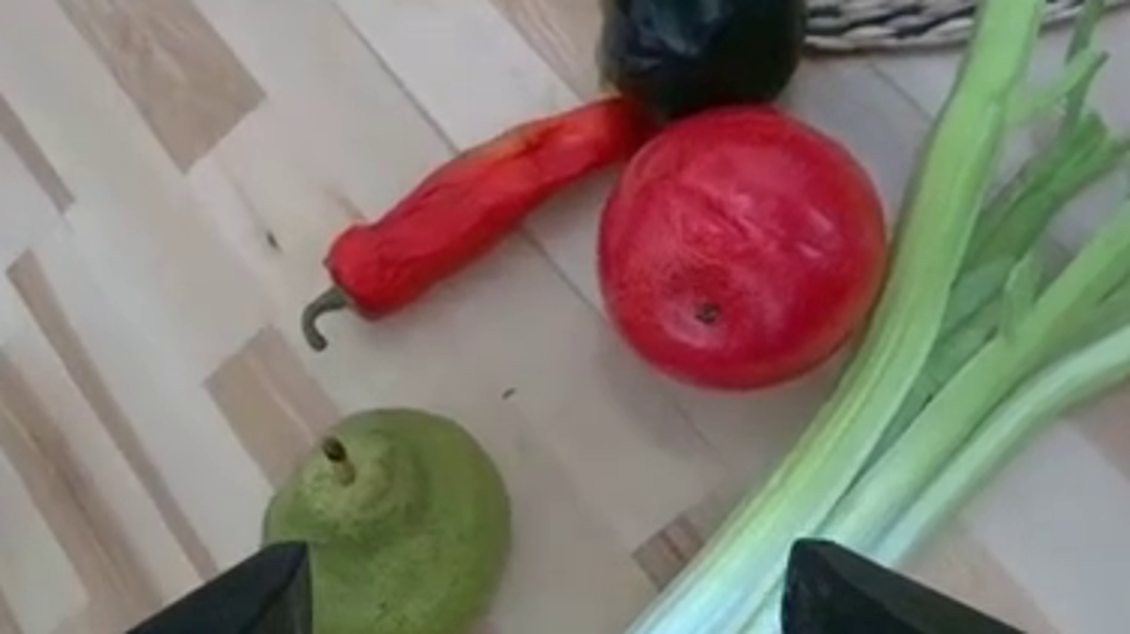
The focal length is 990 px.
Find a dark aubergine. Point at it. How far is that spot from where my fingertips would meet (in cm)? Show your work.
Where the fingertips would meet: pixel (553, 577), depth ≈ 10.9 cm
Dark aubergine: pixel (701, 40), depth ≈ 28.7 cm
Forward = object depth - fingertip depth = 28.7 - 10.9 = 17.8 cm
Right of the fingertips ≈ 6.1 cm
Down from the fingertips ≈ -12.7 cm
Total distance = √(forward² + right² + down²) = √(17.8² + 6.1² + (-12.7)²) = 22.7 cm
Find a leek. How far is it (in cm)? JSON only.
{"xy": [1002, 341], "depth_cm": 27.1}
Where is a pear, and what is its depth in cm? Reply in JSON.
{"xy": [395, 503], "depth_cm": 26.8}
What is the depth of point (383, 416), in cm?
31.5
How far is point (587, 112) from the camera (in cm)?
32.9
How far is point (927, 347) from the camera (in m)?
0.276
